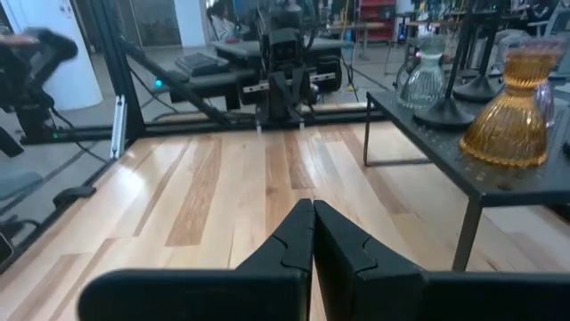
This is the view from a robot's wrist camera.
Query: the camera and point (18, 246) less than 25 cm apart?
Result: no
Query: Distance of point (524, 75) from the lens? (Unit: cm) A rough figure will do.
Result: 24 cm
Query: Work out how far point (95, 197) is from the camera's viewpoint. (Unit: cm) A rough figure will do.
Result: 49 cm
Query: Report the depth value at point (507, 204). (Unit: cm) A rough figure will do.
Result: 22 cm
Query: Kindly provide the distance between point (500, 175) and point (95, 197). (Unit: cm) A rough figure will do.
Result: 56 cm
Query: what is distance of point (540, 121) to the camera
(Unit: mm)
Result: 250 mm
